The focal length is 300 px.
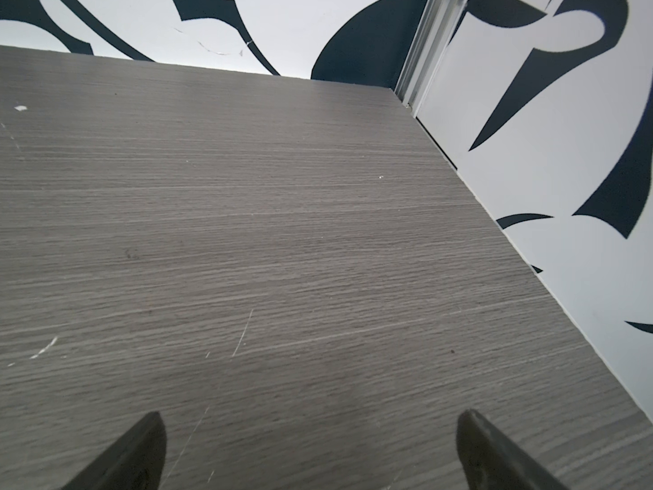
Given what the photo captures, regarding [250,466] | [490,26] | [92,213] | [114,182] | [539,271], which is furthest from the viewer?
[490,26]

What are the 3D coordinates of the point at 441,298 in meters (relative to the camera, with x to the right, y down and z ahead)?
(0.083, 0.037, 0.221)

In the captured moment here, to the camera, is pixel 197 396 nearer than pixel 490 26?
Yes

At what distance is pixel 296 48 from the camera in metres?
0.404

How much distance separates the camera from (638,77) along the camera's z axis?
24.4cm

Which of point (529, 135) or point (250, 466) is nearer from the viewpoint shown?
point (250, 466)

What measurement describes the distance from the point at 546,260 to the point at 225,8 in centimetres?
44.6

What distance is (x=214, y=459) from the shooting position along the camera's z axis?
12.7 centimetres

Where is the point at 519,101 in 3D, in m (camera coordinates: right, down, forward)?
(0.207, -0.144, 0.333)

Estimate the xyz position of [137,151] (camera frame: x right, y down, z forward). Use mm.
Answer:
(-153, -70, 239)

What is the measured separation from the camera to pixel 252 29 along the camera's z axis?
378mm

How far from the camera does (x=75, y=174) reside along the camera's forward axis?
20.8cm

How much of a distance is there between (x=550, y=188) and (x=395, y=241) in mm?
187

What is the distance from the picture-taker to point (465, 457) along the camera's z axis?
0.301 feet

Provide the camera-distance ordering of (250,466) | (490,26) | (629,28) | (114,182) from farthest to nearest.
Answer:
1. (490,26)
2. (629,28)
3. (114,182)
4. (250,466)

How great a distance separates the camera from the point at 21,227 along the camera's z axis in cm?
17.3

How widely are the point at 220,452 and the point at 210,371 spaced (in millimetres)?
34

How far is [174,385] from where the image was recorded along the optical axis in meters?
0.141

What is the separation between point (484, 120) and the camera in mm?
373

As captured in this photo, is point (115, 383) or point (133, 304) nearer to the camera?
point (115, 383)

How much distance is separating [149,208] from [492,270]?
0.877ft

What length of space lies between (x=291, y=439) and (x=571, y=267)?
0.998 ft

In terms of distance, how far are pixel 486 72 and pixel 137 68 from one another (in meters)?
0.402
